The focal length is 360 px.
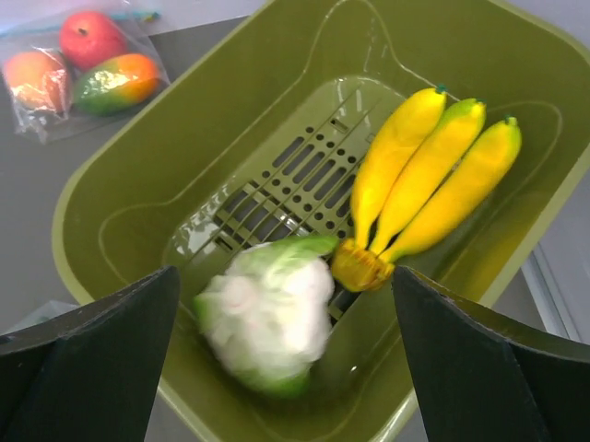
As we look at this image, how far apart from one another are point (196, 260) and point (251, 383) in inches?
6.27

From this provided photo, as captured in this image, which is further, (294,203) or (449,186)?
(294,203)

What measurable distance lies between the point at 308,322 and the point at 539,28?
0.289 meters

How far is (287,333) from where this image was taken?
0.268 m

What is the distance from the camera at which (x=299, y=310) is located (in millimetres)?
277

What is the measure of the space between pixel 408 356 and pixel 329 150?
0.321 m

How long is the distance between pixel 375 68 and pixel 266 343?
0.332 m

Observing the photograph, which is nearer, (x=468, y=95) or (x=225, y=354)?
(x=225, y=354)

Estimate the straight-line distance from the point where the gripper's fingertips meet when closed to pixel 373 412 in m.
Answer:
0.132

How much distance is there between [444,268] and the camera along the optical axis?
35.5cm

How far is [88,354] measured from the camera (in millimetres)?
81

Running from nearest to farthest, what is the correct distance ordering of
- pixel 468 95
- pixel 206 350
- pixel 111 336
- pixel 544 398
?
pixel 544 398 → pixel 111 336 → pixel 206 350 → pixel 468 95

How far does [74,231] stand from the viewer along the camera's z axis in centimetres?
25.6

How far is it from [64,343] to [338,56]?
41.3 cm

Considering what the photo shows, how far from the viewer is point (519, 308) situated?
370 mm

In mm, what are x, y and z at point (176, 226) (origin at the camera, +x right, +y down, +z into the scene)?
(-127, 2, 389)

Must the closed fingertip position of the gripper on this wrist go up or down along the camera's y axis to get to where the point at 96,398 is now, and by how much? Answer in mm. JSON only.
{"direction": "down", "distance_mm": 21}

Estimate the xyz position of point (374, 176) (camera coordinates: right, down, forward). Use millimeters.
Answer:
(76, -45, 343)

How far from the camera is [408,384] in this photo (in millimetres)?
213

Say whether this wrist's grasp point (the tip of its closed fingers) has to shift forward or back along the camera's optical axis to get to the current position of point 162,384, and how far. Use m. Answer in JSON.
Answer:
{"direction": "forward", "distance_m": 0.061}

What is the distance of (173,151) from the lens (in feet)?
1.058

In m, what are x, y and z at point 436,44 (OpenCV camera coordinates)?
(0.139, -0.176, 0.350)

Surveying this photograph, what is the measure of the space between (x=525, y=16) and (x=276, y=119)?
0.814ft

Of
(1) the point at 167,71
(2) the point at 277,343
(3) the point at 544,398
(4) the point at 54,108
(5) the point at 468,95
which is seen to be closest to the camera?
(3) the point at 544,398

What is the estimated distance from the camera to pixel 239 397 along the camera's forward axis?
0.277 m

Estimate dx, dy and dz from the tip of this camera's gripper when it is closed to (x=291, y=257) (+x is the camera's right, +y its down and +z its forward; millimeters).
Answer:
(1, 7, 146)
